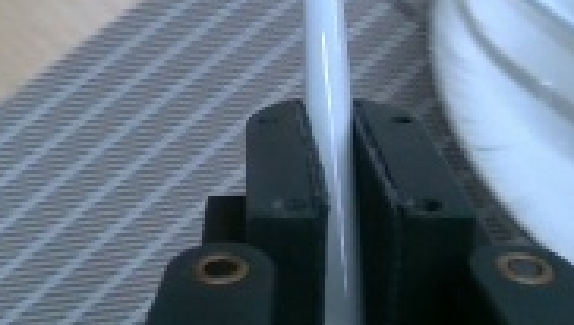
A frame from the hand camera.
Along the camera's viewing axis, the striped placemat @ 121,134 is 23.1 cm out.
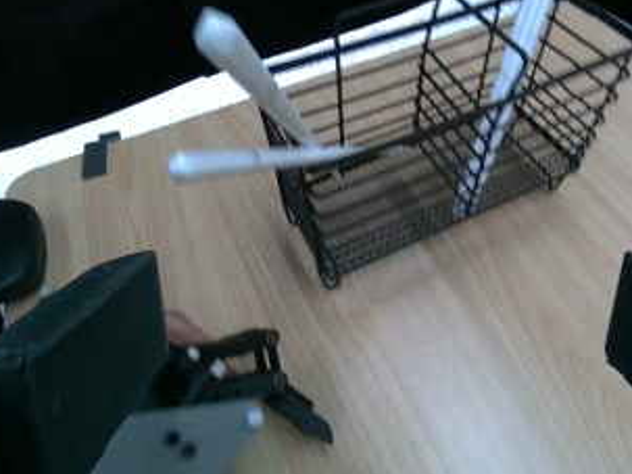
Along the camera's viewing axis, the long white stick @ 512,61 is 26.5 cm out.
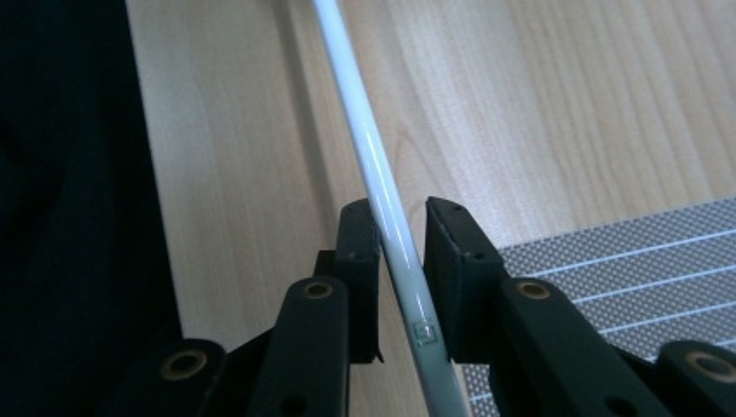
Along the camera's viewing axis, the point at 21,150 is 16.1 cm out.
